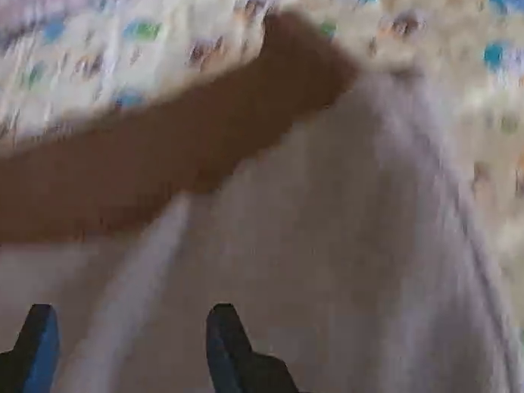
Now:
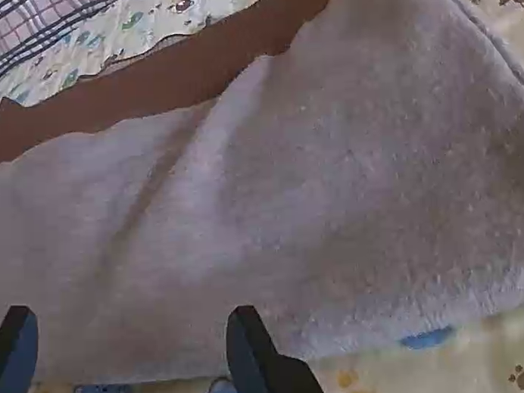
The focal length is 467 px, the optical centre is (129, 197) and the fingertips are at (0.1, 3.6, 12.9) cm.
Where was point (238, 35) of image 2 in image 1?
[155, 147]
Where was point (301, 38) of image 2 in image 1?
[238, 180]
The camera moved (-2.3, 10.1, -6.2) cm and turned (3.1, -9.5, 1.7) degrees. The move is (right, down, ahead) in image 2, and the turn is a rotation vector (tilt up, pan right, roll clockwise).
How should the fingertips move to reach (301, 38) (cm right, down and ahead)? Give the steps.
Same point in image 1: (238, 180)
Lens distortion: too large to triangulate
Depth ≈ 24.1 cm
Right of the camera ≈ 9.7 cm
Down from the camera ≈ -9.0 cm
Offset = (right, down, depth) - fingertips = (9.7, -9.0, 24.1) - (0.1, 3.6, 12.9) = (9.6, -12.6, 11.2) cm
Would closing now pinch that exact spot? no
